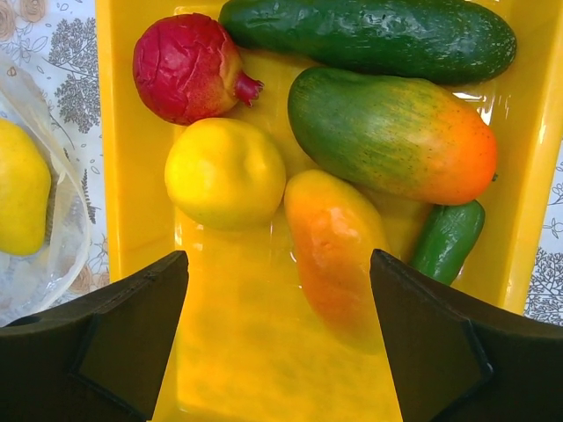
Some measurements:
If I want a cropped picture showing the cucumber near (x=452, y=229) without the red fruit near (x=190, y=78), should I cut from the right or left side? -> Left
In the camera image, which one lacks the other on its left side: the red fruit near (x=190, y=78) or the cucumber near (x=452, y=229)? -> The red fruit
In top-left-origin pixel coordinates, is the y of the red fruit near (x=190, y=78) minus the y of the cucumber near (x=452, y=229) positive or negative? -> Negative
